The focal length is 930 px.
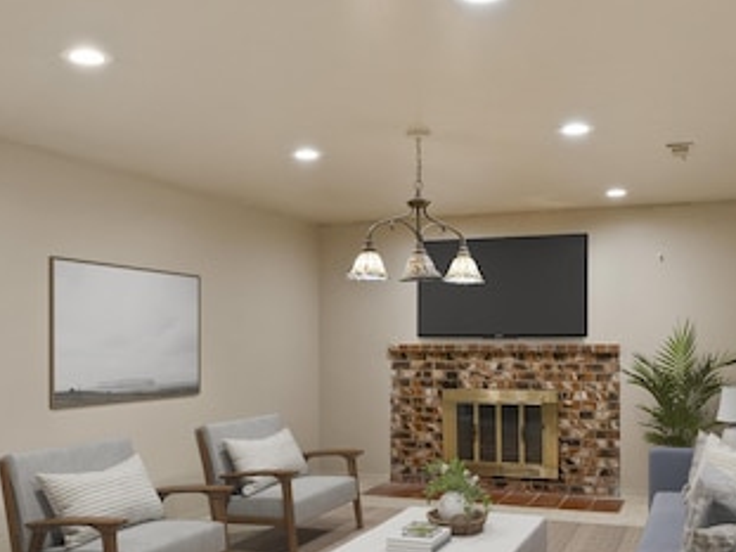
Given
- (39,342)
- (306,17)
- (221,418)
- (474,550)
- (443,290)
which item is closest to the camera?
(306,17)

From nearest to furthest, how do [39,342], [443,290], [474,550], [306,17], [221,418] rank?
[306,17] < [474,550] < [39,342] < [221,418] < [443,290]

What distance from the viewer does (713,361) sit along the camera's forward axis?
7388mm

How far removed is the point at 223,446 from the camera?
18.2 feet

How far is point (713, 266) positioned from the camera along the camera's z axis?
7453 millimetres

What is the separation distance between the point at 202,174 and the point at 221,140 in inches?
39.0

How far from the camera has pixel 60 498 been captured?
4.06 metres

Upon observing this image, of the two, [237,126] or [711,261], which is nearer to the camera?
[237,126]

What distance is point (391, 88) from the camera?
163 inches

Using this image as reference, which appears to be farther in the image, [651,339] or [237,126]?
[651,339]

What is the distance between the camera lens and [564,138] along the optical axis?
16.9 ft

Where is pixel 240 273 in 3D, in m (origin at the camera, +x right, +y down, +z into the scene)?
(-1.00, -0.01, 7.26)

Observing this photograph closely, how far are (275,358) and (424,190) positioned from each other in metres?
2.01

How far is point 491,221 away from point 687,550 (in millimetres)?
5481

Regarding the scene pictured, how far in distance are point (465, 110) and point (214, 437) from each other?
2.48 m

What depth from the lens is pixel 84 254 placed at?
548 cm

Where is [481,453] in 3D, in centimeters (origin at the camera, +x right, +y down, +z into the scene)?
(99, 155, 808)

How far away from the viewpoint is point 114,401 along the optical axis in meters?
5.67

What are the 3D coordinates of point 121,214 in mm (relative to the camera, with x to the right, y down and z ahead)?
(-1556, -384, 5865)

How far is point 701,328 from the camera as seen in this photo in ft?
24.5

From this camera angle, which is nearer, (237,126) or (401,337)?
(237,126)

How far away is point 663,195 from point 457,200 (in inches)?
60.4

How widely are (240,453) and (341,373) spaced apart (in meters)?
3.02
